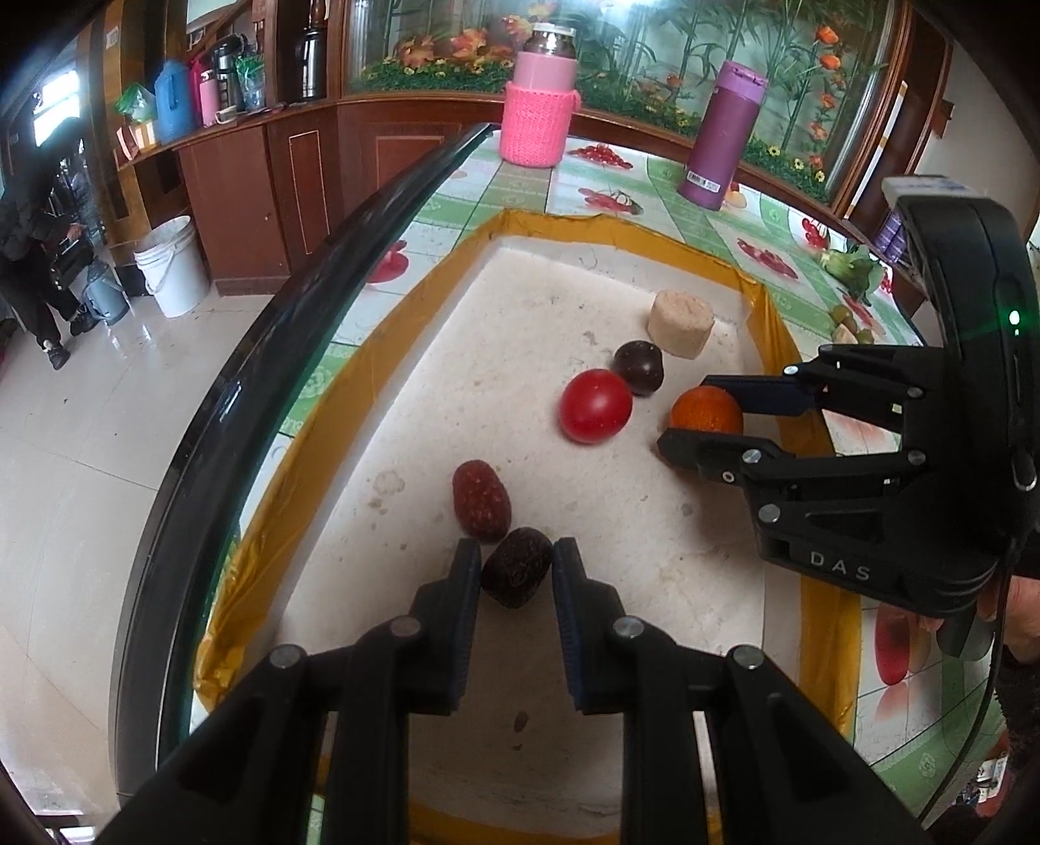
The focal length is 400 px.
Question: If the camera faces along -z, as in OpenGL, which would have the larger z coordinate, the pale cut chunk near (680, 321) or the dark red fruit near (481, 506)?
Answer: The dark red fruit

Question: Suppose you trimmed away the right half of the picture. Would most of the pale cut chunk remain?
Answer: No

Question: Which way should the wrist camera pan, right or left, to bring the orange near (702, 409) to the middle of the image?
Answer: Right

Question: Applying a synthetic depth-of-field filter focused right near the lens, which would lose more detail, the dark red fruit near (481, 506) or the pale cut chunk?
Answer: The pale cut chunk

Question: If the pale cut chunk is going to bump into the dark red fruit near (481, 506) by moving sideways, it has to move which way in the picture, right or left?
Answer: Left

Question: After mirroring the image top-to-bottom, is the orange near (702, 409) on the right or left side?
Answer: Right

